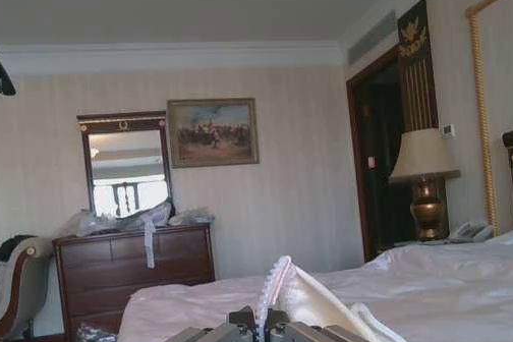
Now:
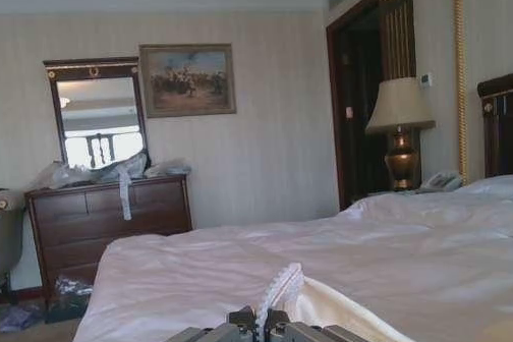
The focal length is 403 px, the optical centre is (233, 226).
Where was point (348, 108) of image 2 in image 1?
[370, 158]
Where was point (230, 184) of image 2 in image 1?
[253, 233]
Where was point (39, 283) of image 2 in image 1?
[61, 330]
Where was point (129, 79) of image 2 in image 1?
[157, 132]
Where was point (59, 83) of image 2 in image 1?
[90, 136]
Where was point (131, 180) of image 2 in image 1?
[156, 228]
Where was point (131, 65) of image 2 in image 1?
[159, 119]
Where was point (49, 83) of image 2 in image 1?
[81, 136]
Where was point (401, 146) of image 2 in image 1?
[426, 195]
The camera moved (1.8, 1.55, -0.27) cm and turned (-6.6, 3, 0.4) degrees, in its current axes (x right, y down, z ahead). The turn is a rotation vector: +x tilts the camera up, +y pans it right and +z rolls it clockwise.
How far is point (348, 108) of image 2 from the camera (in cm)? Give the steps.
Same point in image 1: (370, 158)
Lens distortion: small
With the camera's turn undone = (370, 158) rotated by (6.6, -3, -0.4) degrees = (349, 110)
Shift in y = 110 - 108 = 2 px, too small to triangulate
Depth by eye ≈ 383.4 cm
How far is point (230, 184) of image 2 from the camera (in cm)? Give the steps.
Same point in image 1: (253, 233)
Lens distortion: small
With the camera's turn undone = (253, 233) rotated by (6.6, -3, -0.4) degrees = (232, 186)
Shift in x = 232 - 230 = 2 px, too small to triangulate
Depth by eye ≈ 375.4 cm
